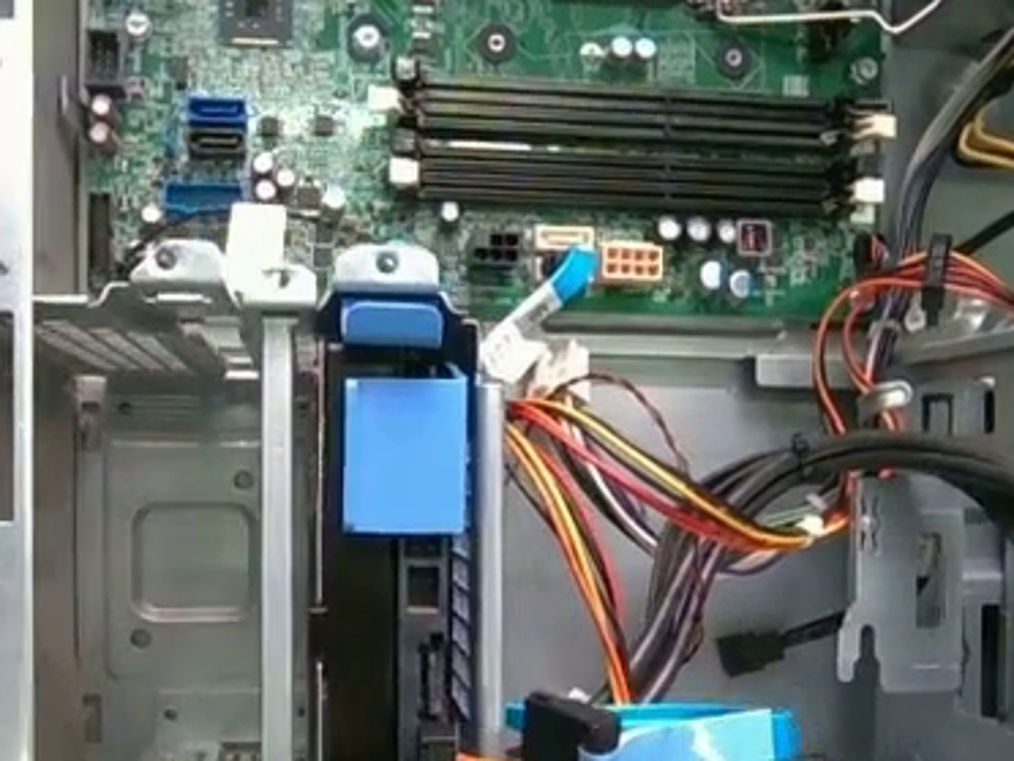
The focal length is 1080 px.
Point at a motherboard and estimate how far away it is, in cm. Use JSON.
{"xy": [423, 28], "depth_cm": 31.9}
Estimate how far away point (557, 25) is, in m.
0.324
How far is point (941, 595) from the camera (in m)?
0.299
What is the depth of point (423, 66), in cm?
31.8
